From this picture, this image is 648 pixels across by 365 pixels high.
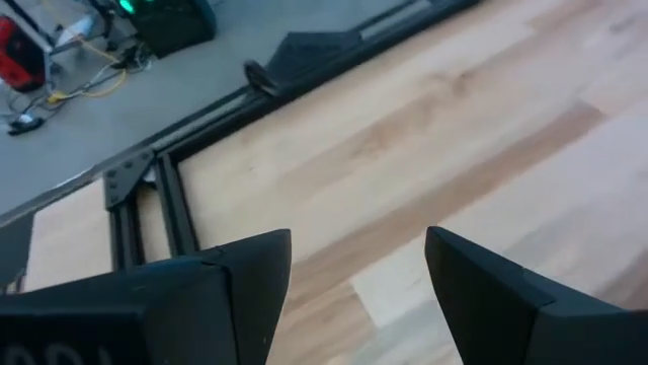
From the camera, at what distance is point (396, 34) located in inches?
16.13

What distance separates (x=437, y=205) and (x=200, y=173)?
10.16 inches

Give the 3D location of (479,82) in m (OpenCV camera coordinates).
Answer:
(0.163, -0.111, 0.350)

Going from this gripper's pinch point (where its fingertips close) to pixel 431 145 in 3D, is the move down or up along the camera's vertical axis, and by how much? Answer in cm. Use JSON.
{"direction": "up", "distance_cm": 5.8}

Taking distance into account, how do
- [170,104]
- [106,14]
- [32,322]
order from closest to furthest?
1. [32,322]
2. [170,104]
3. [106,14]

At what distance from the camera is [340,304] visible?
0.832 ft

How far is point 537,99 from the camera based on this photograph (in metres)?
0.319

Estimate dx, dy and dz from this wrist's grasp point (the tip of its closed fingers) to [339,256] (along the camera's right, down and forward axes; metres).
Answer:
(0.000, 0.040, 0.167)

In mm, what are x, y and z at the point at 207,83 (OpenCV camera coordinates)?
(-771, -654, 2094)

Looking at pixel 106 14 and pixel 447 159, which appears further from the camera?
pixel 106 14

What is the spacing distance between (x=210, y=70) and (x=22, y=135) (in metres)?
1.452

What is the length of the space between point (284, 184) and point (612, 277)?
0.891 feet

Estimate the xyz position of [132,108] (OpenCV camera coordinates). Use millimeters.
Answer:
(-1289, -507, 2148)

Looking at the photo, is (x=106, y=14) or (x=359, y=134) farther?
(x=106, y=14)

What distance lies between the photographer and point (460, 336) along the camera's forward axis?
3.31 inches

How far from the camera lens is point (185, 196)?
36.0 centimetres

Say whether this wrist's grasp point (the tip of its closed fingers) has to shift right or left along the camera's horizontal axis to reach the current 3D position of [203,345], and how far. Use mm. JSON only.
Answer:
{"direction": "left", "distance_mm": 29}

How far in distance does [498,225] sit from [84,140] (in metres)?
2.506

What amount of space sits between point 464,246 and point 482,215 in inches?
7.90

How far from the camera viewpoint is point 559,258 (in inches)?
9.25

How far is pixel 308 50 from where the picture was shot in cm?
95.1

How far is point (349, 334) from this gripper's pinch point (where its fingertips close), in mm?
158

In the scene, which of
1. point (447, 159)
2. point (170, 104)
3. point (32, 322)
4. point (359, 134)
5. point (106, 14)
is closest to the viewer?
point (32, 322)

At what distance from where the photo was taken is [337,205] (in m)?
0.305

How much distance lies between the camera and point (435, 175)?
298mm

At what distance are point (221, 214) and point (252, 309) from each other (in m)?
0.277

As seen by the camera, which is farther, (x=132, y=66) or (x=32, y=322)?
(x=132, y=66)
